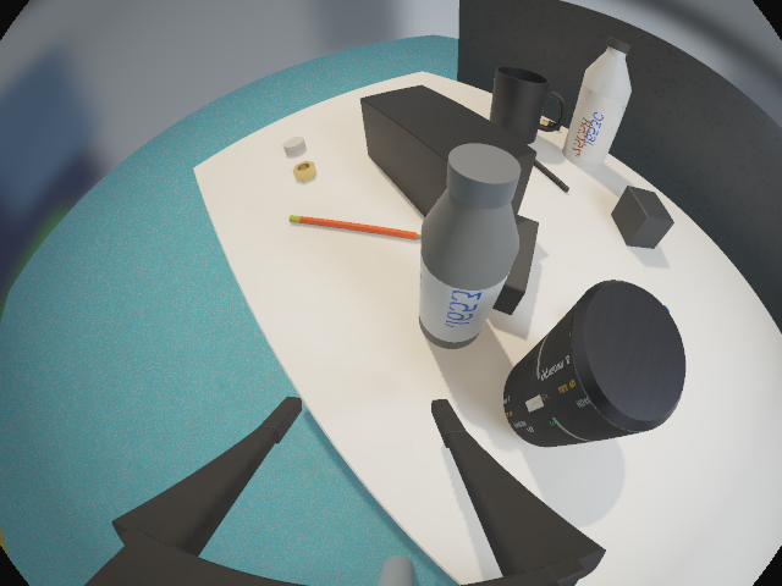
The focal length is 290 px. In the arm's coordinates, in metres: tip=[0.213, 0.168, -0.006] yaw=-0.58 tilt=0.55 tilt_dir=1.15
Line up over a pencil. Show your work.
Pencil: at (356, 227)
Going straight down, the gripper lands at: (374, 415)
Offset right in the image ≈ -0.021 m
Offset up in the image ≈ 0.173 m
Image right, in the arm's axes = (cos(yaw), sin(yaw)) = (cos(-0.58), sin(-0.58)) = (0.836, -0.548)
Image up, in the arm's axes = (-sin(yaw), cos(yaw)) = (0.548, 0.836)
Move = offset right × image right + offset up × image up = -0.021 × (0.836, -0.548) + 0.173 × (0.548, 0.836) = (0.077, 0.156) m
Target = tip + move = (0.213, 0.168) + (0.077, 0.156) = (0.290, 0.324) m
Length of the move = √(0.077² + 0.156²) = 0.174 m
Lined up to begin with (within 0.02 m)? 0.174 ≥ 0.02, so no
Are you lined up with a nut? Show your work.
Nut: at (304, 173)
Going straight down, the gripper lands at: (374, 415)
Offset right in the image ≈ -0.094 m
Offset up in the image ≈ 0.271 m
Image right, in the arm's axes = (cos(yaw), sin(yaw)) = (cos(-0.58), sin(-0.58)) = (0.836, -0.548)
Image up, in the arm's axes = (-sin(yaw), cos(yaw)) = (0.548, 0.836)
Move = offset right × image right + offset up × image up = -0.094 × (0.836, -0.548) + 0.271 × (0.548, 0.836) = (0.070, 0.278) m
Target = tip + move = (0.213, 0.168) + (0.070, 0.278) = (0.283, 0.446) m
Length of the move = √(0.070² + 0.278²) = 0.287 m
Lined up (within 0.02 m)? 0.287 ≥ 0.02, so no
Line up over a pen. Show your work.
Pen: at (551, 177)
Going straight down, the gripper lands at: (374, 415)
Offset right in the image ≈ 0.216 m
Offset up in the image ≈ 0.258 m
Image right, in the arm's axes = (cos(yaw), sin(yaw)) = (cos(-0.58), sin(-0.58)) = (0.836, -0.548)
Image up, in the arm's axes = (-sin(yaw), cos(yaw)) = (0.548, 0.836)
Move = offset right × image right + offset up × image up = 0.216 × (0.836, -0.548) + 0.258 × (0.548, 0.836) = (0.322, 0.097) m
Target = tip + move = (0.213, 0.168) + (0.322, 0.097) = (0.535, 0.265) m
Length of the move = √(0.322² + 0.097²) = 0.336 m
Lined up to begin with (within 0.02 m)? 0.336 ≥ 0.02, so no
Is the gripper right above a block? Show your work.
Block: at (519, 266)
Going straight down, the gripper lands at: (374, 415)
Offset right in the image ≈ 0.112 m
Offset up in the image ≈ 0.096 m
Image right, in the arm's axes = (cos(yaw), sin(yaw)) = (cos(-0.58), sin(-0.58)) = (0.836, -0.548)
Image up, in the arm's axes = (-sin(yaw), cos(yaw)) = (0.548, 0.836)
Move = offset right × image right + offset up × image up = 0.112 × (0.836, -0.548) + 0.096 × (0.548, 0.836) = (0.146, 0.019) m
Target = tip + move = (0.213, 0.168) + (0.146, 0.019) = (0.359, 0.187) m
Length of the move = √(0.146² + 0.019²) = 0.147 m
Lined up (within 0.02 m)? 0.147 ≥ 0.02, so no
